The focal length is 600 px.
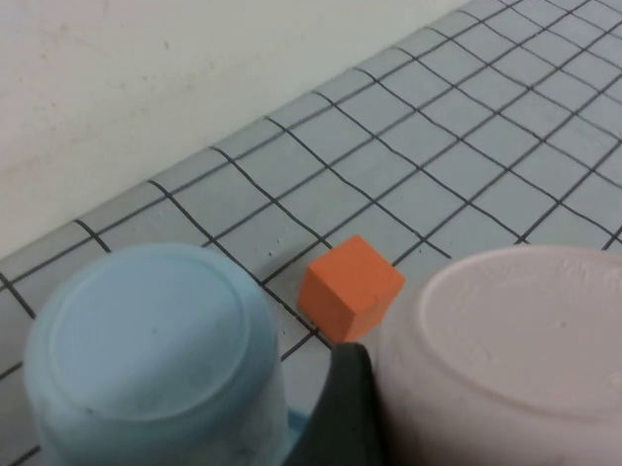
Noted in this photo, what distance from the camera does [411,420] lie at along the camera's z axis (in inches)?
3.56

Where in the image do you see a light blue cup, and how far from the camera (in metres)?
(152, 357), 0.156 metres

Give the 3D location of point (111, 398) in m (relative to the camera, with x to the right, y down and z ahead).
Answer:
(-0.049, 0.040, 0.147)

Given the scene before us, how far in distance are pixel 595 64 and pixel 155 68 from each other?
0.503 metres

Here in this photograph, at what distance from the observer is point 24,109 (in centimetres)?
34.4

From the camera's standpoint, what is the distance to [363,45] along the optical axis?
22.39 inches

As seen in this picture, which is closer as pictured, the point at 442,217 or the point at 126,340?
the point at 126,340

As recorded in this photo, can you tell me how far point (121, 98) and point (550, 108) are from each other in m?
0.417

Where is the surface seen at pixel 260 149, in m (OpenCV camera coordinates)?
(-0.042, -0.070, 0.506)

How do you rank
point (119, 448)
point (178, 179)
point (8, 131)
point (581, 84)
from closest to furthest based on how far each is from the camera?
1. point (119, 448)
2. point (8, 131)
3. point (178, 179)
4. point (581, 84)

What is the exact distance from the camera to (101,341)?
0.516ft

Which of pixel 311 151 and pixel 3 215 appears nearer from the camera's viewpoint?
pixel 3 215

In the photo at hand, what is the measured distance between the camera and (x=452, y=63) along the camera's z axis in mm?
635

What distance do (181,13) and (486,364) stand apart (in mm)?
353

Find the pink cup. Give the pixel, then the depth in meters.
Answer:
[512,357], 0.090 meters

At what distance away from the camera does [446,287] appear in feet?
0.340

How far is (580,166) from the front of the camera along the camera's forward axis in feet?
1.783

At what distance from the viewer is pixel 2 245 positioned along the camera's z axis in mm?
390

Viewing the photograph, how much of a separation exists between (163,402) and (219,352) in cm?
1.9
